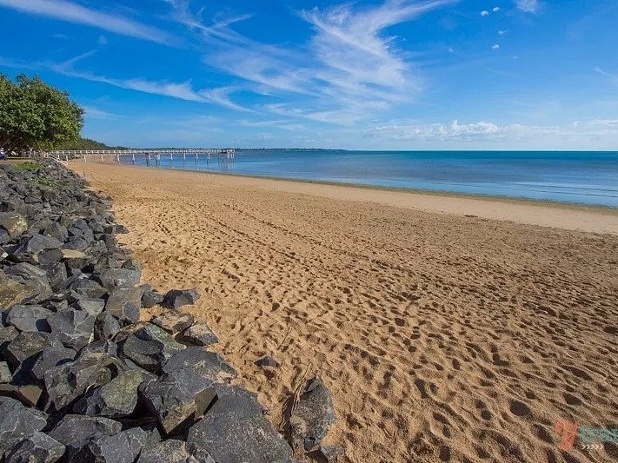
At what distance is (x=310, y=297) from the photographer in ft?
19.1

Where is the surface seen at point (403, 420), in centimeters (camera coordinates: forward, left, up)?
(324, -90, -179)

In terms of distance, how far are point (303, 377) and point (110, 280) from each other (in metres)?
3.32

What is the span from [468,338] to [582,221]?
13.4 m

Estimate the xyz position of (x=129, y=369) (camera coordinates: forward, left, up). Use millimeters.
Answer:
(3027, 1591, -1228)

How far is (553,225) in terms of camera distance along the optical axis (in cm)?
1301

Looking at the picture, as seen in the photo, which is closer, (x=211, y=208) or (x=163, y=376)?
(x=163, y=376)

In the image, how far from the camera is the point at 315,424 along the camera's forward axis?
307 cm

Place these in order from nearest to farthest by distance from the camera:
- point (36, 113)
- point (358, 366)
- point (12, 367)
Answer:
1. point (12, 367)
2. point (358, 366)
3. point (36, 113)

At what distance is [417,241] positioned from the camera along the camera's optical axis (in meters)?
9.82

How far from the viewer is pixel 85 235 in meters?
7.22

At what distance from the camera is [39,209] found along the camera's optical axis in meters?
8.68

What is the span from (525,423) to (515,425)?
11 cm

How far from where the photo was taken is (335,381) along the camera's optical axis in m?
3.75

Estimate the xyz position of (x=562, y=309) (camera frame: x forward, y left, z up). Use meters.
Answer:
(5.58, -4.14, -1.28)

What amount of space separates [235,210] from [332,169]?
41.6 metres

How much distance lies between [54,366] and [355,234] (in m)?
8.45

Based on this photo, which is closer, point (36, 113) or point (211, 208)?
point (211, 208)

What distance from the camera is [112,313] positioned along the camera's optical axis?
4252 mm

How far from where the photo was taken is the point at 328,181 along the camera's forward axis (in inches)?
1281

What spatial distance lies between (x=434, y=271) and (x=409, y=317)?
2378 mm

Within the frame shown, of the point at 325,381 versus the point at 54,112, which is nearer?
the point at 325,381

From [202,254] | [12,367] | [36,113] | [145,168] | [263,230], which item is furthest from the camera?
[145,168]
